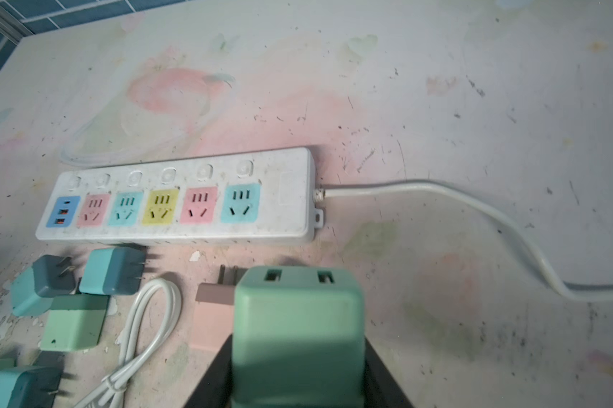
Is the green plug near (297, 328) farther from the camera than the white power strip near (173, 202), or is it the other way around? white power strip
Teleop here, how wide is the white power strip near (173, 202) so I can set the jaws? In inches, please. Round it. 3
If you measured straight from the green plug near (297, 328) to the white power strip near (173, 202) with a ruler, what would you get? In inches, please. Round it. 8
